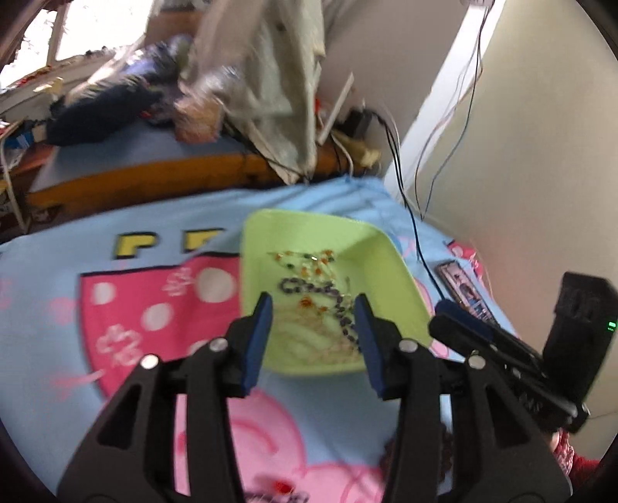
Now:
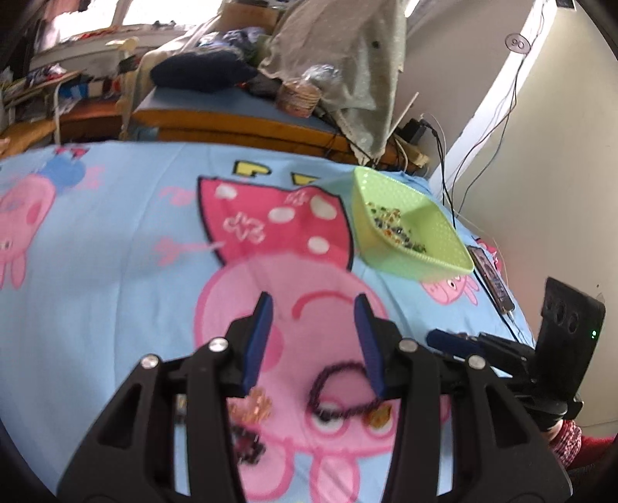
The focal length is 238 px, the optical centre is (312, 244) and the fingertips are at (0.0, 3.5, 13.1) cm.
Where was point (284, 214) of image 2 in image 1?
[162, 313]
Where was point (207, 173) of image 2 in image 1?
[87, 267]
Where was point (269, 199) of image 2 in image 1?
[148, 290]
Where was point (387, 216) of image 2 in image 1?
[312, 266]
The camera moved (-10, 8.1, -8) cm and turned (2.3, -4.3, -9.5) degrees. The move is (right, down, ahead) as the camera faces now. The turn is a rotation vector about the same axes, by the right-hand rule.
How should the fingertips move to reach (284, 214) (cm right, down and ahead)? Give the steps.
In image 1: (162, 313)
Lens distortion: too large to triangulate
Estimated depth ~ 26.3 cm
Right of the camera = (x - centre x) * depth / focal length = (284 - 312) * 26.3 / 238 = -3.1 cm
Down from the camera = (y - centre y) * depth / focal length = (214 - 244) * 26.3 / 238 = -3.3 cm
Offset = (right, down, depth) - fingertips = (-3.1, -3.3, 26.3) - (0.0, 3.5, 13.1) = (-3.1, -6.8, 13.2) cm
If I closed now, would that point be between the fingertips? no
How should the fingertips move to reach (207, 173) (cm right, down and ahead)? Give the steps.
In image 1: (87, 267)
Lens distortion: too large to triangulate
Estimated depth ~ 26.8 cm
Right of the camera ~ -13.1 cm
Down from the camera ~ -8.8 cm
Offset = (right, down, depth) - fingertips = (-13.1, -8.8, 26.8) - (0.0, 3.5, 13.1) = (-13.1, -12.3, 13.7) cm
If I closed now, would that point be between the fingertips? no
